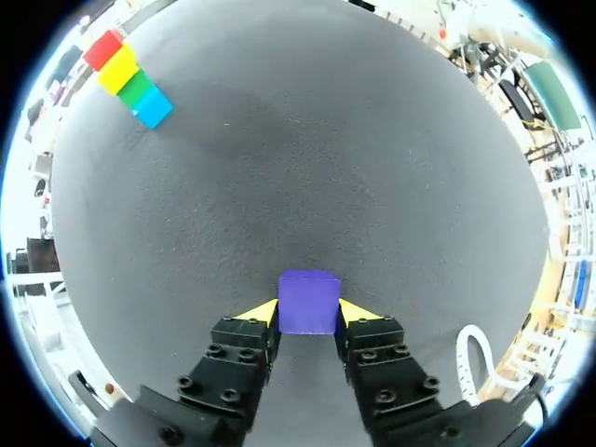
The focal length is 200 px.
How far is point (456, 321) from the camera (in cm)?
12.1
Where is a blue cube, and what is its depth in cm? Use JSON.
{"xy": [160, 109], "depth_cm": 11.6}
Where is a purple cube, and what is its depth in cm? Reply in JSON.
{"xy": [309, 292], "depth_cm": 9.1}
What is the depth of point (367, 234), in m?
0.126
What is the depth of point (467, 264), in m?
0.125
